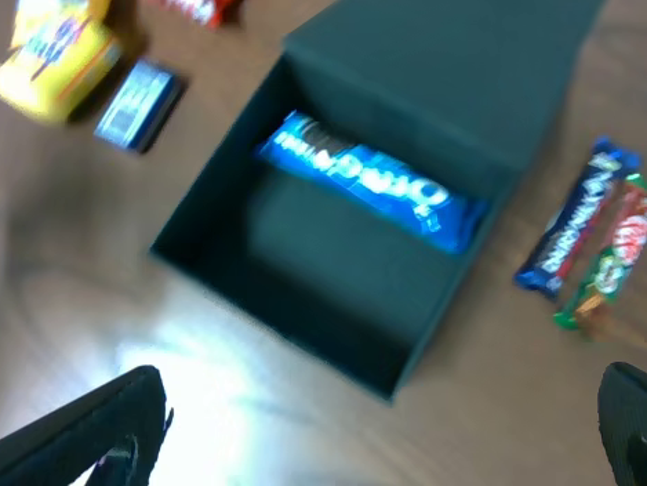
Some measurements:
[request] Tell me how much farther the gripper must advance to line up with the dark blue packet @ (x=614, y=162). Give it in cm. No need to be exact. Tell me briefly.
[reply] Close to 29 cm.
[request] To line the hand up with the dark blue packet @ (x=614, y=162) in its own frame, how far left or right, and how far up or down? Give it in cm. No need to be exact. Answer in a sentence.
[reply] In the gripper's own frame, pointing the fingers straight at the dark blue packet @ (x=614, y=162) calls for a shift of 20 cm to the right and 3 cm down.
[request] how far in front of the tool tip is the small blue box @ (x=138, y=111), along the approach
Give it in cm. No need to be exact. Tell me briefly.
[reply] About 33 cm, forward only.
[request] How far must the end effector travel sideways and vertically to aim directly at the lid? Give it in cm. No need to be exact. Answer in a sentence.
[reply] Move 7 cm to the right and 6 cm up.
